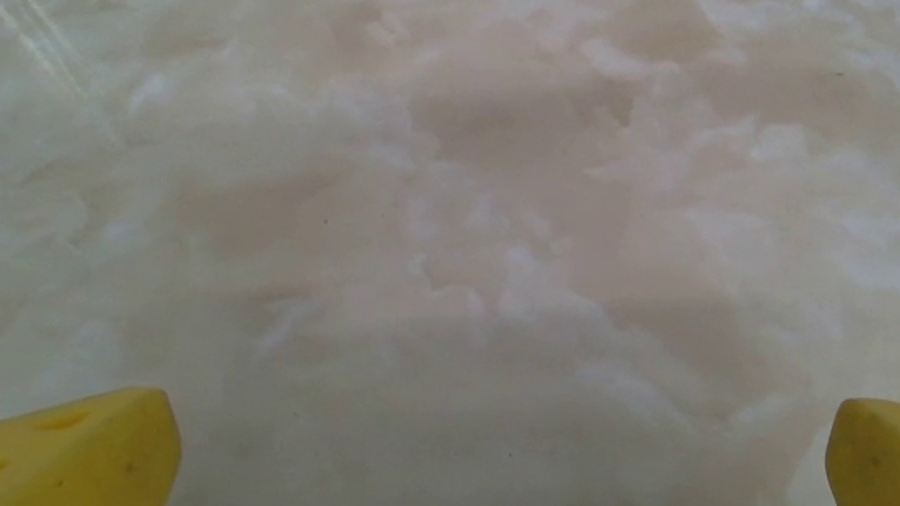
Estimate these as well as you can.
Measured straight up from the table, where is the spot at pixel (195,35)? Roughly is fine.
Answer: Its height is 0 mm.
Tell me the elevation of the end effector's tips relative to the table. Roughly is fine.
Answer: The tips are 58 mm up.
